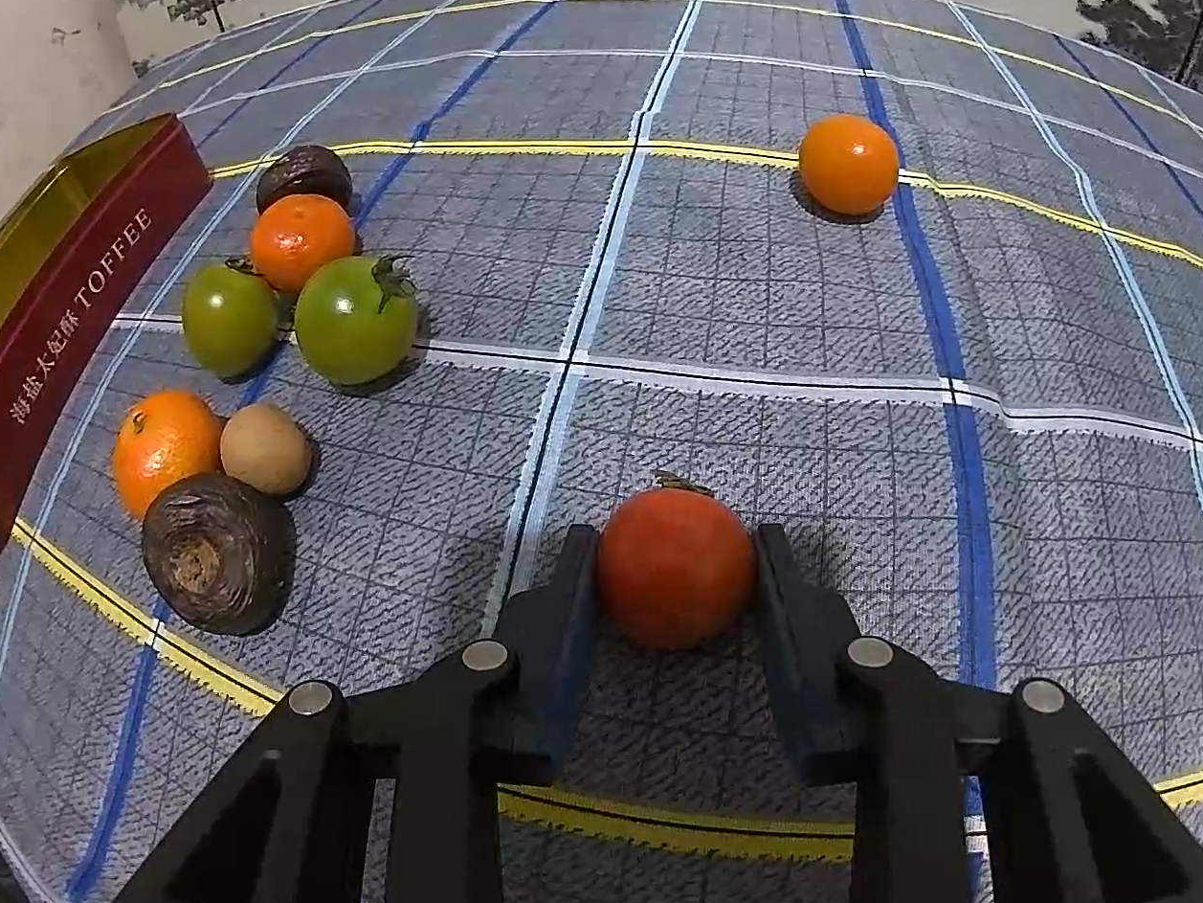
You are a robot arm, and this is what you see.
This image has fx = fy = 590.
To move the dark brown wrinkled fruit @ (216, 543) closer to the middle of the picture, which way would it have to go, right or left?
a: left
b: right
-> b
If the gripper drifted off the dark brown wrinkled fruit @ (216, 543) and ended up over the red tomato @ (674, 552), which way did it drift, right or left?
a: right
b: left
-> a
